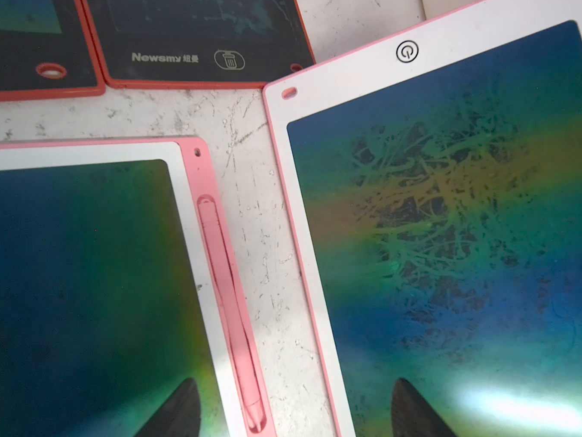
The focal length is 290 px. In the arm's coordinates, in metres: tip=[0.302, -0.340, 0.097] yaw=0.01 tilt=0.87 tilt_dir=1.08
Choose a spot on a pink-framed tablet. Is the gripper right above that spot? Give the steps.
Pink-framed tablet: at (28, 311)
Spot straight below the gripper: (233, 363)
Gap right in the image: about -0.090 m
Gap up in the image: about 0.025 m
Image right, in the arm's axes = (cos(yaw), sin(yaw)) = (cos(0.01), sin(0.01)) = (1.000, 0.010)
Image up, in the arm's axes = (-sin(yaw), cos(yaw)) = (-0.010, 1.000)
Move = gap right * image right + gap up * image up = -0.090 * (1.000, 0.010) + 0.025 * (-0.010, 1.000) = (-0.090, 0.024) m
Target = tip + move = (0.302, -0.340) + (-0.090, 0.024) = (0.212, -0.316) m
Distance to move = sqrt((-0.090)^2 + 0.024^2) = 0.093 m
Lined up (within 0.02 m)? 0.093 >= 0.02, so no
